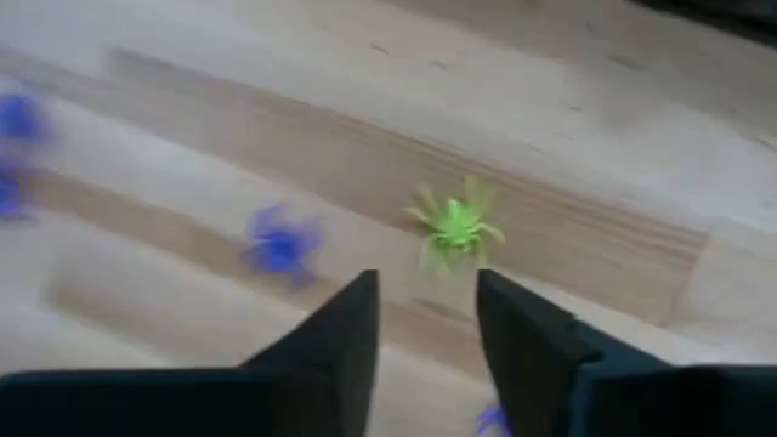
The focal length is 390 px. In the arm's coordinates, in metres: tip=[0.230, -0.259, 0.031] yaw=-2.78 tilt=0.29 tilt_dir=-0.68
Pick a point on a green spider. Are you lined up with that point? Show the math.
Green spider: at (454, 220)
Where the gripper would land: (439, 258)
Gap right in the image ≈ 0.004 m
Gap up in the image ≈ 0.014 m
Image right, in the arm's axes = (cos(yaw), sin(yaw)) = (cos(-2.78), sin(-2.78)) = (-0.935, -0.354)
Image up, in the arm's axes = (-sin(yaw), cos(yaw)) = (0.354, -0.935)
Move = gap right × image right + gap up × image up = 0.004 × (-0.935, -0.354) + 0.014 × (0.354, -0.935) = (0.001, -0.015) m
Target = tip + move = (0.230, -0.259) + (0.001, -0.015) = (0.231, -0.274) m
Distance to move = √(0.001² + (-0.015)²) = 0.015 m
Lined up (within 0.02 m)? 0.015 < 0.02, so yes
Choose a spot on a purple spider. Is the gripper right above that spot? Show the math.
Purple spider: at (287, 242)
Where the gripper would land: (439, 258)
Gap right in the image ≈ -0.058 m
Gap up in the image ≈ 0.004 m
Image right, in the arm's axes = (cos(yaw), sin(yaw)) = (cos(-2.78), sin(-2.78)) = (-0.935, -0.354)
Image up, in the arm's axes = (-sin(yaw), cos(yaw)) = (0.354, -0.935)
Move = gap right × image right + gap up × image up = -0.058 × (-0.935, -0.354) + 0.004 × (0.354, -0.935) = (0.056, 0.017) m
Target = tip + move = (0.230, -0.259) + (0.056, 0.017) = (0.286, -0.242) m
Distance to move = √(0.056² + 0.017²) = 0.059 m
Lined up (within 0.02 m)? 0.059 ≥ 0.02, so no
